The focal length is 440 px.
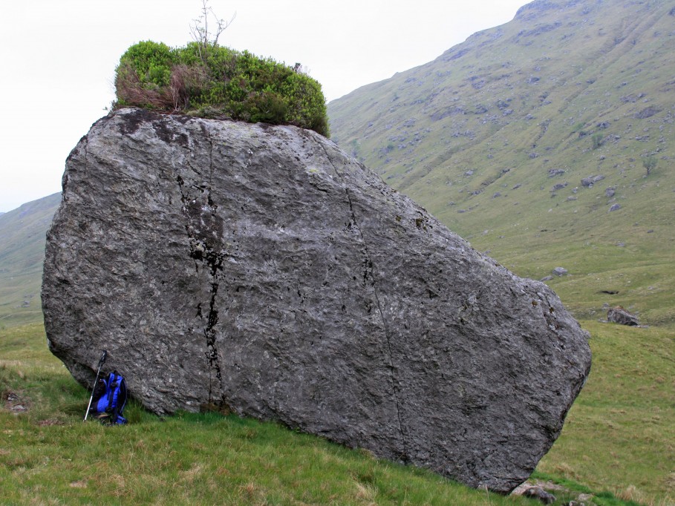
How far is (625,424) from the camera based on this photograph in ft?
108

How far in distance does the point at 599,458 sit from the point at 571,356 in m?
16.8

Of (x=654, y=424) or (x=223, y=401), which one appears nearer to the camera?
(x=223, y=401)

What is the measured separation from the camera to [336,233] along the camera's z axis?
14.0 meters

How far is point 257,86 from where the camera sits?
1585 centimetres

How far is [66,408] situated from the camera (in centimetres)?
1227

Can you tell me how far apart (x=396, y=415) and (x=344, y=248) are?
534 cm

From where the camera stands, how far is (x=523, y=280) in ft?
52.6

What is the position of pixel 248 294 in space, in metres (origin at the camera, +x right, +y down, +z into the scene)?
(-2.67, 1.23, 13.17)

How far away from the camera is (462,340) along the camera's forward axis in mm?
14119

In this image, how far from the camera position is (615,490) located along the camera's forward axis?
19.0 meters

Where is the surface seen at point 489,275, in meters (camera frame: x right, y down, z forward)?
(5.05, 0.75, 14.83)

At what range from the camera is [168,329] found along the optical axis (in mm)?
12695

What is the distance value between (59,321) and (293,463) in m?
7.86

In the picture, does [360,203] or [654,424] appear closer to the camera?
[360,203]

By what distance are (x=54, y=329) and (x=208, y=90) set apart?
30.2 feet

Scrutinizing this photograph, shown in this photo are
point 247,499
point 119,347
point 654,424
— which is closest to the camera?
point 247,499

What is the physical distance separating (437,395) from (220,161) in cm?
992

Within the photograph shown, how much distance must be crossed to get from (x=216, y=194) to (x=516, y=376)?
36.2ft

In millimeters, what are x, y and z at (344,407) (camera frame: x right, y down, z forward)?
(195, 4647, 13299)

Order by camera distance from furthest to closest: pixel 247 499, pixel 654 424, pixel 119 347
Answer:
pixel 654 424
pixel 119 347
pixel 247 499

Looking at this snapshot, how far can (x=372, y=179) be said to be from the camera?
1547 cm

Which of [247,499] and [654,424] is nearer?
[247,499]
